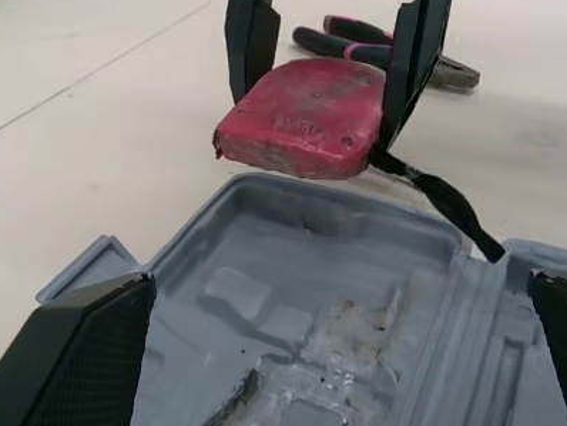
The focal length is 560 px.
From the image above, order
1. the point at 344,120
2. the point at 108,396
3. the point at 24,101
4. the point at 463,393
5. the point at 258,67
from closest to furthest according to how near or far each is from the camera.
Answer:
the point at 108,396 < the point at 463,393 < the point at 344,120 < the point at 258,67 < the point at 24,101

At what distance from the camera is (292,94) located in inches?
8.74

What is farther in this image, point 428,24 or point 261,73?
point 261,73

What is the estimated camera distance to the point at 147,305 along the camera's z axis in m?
0.097

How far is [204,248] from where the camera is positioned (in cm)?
24.0

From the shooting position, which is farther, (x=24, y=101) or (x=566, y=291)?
(x=24, y=101)

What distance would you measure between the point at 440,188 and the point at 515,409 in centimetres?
10.0

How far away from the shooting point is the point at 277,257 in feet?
0.797

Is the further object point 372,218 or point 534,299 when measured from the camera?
point 372,218

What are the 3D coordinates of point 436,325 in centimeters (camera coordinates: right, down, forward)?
(5.7, 4.2, 20.5)

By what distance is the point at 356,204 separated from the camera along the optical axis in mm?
263

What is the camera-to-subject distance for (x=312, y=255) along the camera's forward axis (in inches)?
9.58

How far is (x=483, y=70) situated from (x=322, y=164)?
25.9 cm

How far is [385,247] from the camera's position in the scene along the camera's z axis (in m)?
0.247

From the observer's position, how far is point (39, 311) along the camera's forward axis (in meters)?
0.074

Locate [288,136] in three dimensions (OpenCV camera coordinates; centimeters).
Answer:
(0.1, -2.7, 20.6)

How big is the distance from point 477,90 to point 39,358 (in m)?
0.369

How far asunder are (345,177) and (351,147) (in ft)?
0.037

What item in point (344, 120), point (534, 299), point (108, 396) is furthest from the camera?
point (344, 120)

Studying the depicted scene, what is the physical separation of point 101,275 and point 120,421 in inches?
5.58

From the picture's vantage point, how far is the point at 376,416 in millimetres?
176

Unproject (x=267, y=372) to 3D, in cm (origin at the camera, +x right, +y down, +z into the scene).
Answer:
(-0.6, 5.6, 19.1)

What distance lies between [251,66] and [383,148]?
69 mm
